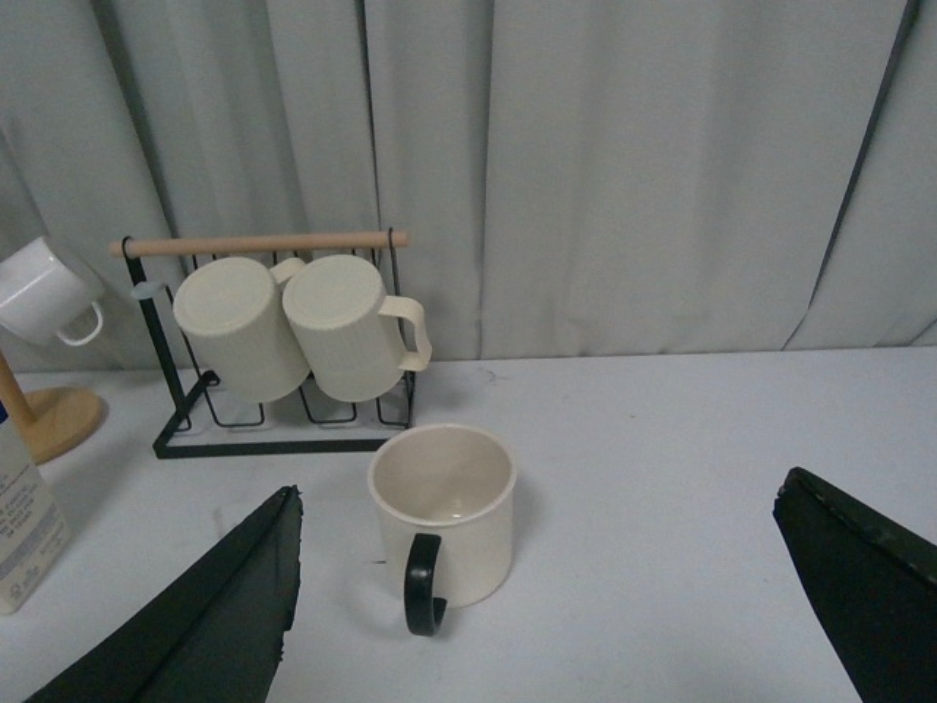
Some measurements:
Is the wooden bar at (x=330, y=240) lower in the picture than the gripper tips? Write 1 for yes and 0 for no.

0

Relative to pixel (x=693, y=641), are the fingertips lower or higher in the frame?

higher

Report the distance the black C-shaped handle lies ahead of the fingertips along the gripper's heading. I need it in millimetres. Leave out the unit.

132

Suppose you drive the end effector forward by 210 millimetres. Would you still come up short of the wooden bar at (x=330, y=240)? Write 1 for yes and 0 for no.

1

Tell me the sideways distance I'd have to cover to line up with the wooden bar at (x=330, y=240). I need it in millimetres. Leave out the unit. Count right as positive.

-124

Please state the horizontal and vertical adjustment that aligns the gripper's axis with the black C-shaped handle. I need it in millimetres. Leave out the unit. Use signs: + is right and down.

(-33, +211)

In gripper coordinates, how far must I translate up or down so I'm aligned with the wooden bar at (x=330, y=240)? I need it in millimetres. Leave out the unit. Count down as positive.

+87

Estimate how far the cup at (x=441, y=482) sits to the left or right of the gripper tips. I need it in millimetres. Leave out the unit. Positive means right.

-29

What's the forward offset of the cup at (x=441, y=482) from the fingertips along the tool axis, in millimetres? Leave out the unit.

248

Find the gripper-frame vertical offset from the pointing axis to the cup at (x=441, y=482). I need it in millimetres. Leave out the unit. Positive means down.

+223

